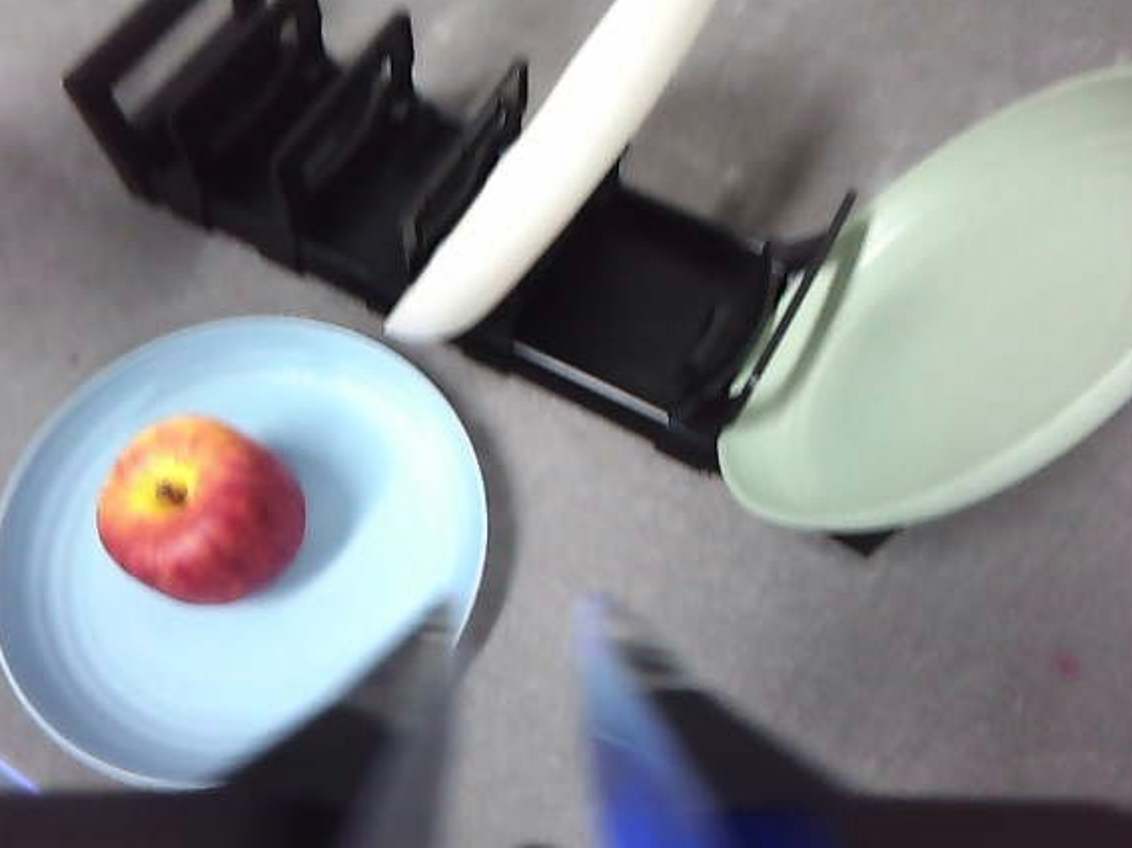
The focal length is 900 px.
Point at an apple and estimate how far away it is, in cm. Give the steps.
Position in the image: (200, 509)
Edges: (116, 459), (286, 568)
Apparent size = sqrt((286 - 116)^2 + (568 - 459)^2) = 202 px
Actual size ≈ 7.4 cm
Distance from the camera = focal length * actual size / apparent size = 900 * 7.4 / 202 = 33.0 cm
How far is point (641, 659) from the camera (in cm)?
10.9
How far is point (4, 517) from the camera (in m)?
0.367
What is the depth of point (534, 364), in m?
0.401
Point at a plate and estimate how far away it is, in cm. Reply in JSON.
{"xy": [368, 487], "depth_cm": 39.3}
